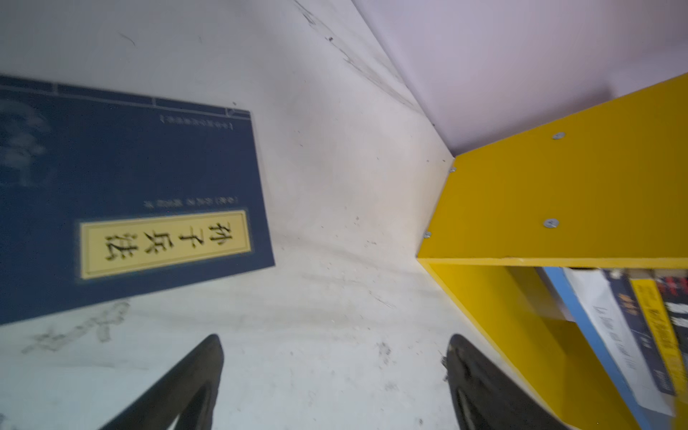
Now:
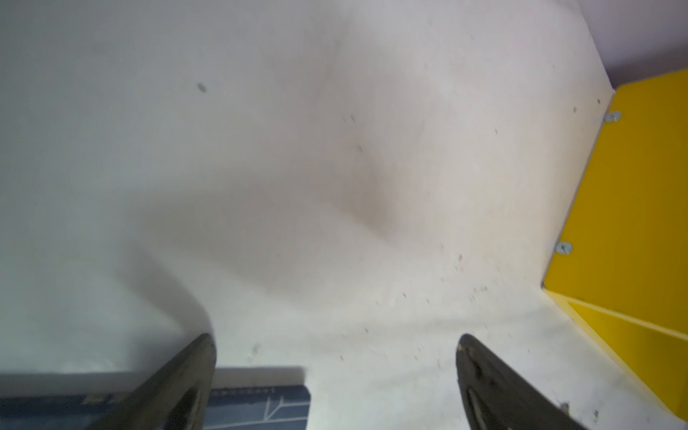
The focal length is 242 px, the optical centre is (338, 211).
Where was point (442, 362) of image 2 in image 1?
[346, 279]
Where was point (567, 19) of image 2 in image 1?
[417, 117]
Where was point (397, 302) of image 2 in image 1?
[317, 229]
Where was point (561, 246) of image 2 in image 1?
[427, 234]
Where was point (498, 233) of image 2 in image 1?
[382, 212]
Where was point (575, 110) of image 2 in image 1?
[428, 161]
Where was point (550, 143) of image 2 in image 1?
[413, 174]
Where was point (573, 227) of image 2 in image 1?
[432, 224]
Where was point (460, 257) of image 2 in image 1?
[357, 218]
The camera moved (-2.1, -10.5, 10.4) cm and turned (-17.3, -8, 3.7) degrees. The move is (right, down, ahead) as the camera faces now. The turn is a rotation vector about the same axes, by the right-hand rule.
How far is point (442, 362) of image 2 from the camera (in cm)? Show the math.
Same point in image 1: (346, 279)
Lens distortion: small, but non-square pixels can throw off triangulation
Estimated depth ≈ 15.6 cm
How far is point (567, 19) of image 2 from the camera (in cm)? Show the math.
Same point in image 1: (417, 117)
Lens distortion: small, but non-square pixels can throw off triangulation
Estimated depth ≈ 18.2 cm
